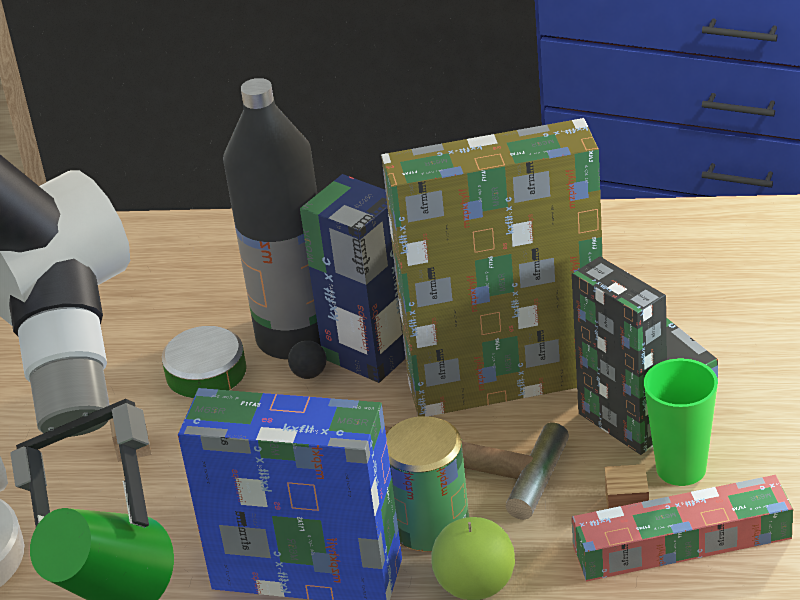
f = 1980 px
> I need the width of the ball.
Something like 0.04 m.
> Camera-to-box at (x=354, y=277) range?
1.96 m or so.
